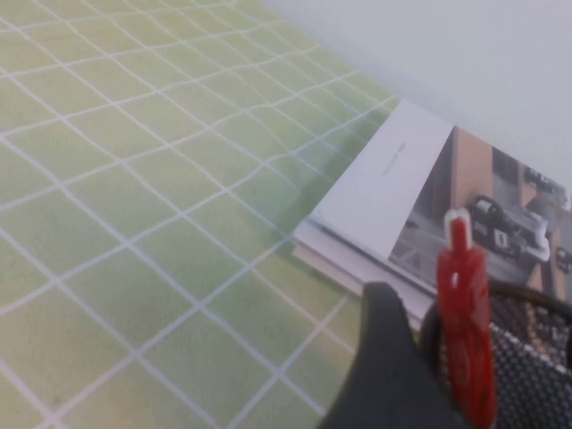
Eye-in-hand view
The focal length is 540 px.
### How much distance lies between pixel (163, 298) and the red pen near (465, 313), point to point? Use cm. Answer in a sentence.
From pixel (163, 298) to the red pen near (465, 313) it is 15.2 cm.

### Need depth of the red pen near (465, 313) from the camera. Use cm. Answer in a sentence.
By my estimate, the red pen near (465, 313) is 13.2 cm from the camera.

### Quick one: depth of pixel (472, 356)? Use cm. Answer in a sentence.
From the viewpoint of this photo, pixel (472, 356) is 13.3 cm away.

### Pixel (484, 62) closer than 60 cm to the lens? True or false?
True.

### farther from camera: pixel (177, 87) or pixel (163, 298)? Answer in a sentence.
Between pixel (177, 87) and pixel (163, 298), the greater distance from the camera belongs to pixel (177, 87).

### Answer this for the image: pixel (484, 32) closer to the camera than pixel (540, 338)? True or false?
False.

